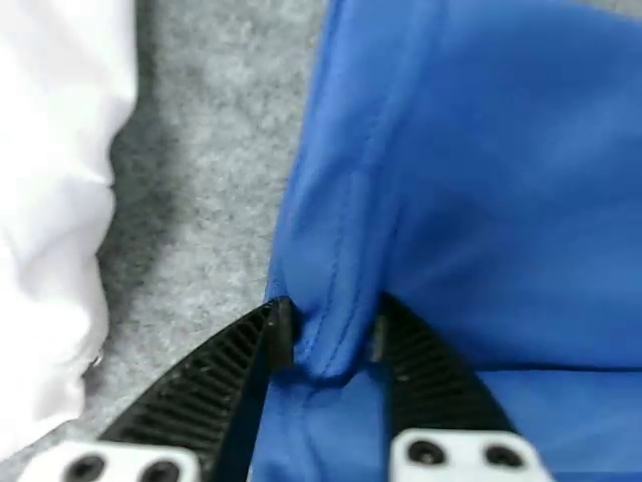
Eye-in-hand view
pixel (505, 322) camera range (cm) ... 11.2
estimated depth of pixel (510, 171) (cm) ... 9.5
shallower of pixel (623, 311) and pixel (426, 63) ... pixel (426, 63)
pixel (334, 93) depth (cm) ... 8.8
